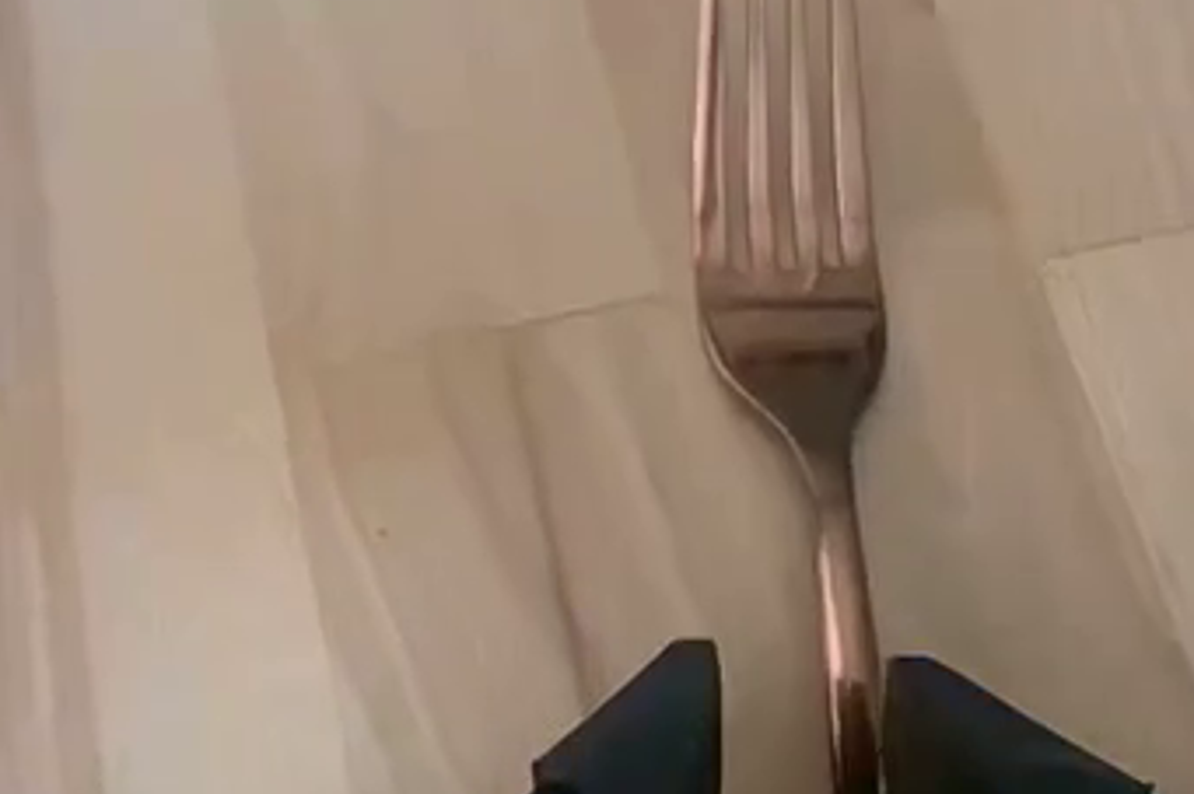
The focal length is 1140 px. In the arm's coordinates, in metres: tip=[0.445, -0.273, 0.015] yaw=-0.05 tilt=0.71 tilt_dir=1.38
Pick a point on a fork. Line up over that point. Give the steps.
Fork: at (782, 267)
Going straight down, the gripper lands at: (796, 745)
Gap right in the picture ≈ -0.002 m
Gap up in the picture ≈ 0.056 m
Picture right, in the arm's axes = (cos(yaw), sin(yaw)) = (cos(-0.05), sin(-0.05)) = (0.999, -0.050)
Picture up, in the arm's axes = (-sin(yaw), cos(yaw)) = (0.050, 0.999)
Move = gap right × picture right + gap up × picture up = -0.002 × (0.999, -0.050) + 0.056 × (0.050, 0.999) = (0.001, 0.056) m
New position = tip + move = (0.445, -0.273) + (0.001, 0.056) = (0.446, -0.217) m
Length of the move = √(0.001² + 0.056²) = 0.056 m
Already lined up (within 0.02 m)? 0.056 ≥ 0.02, so no
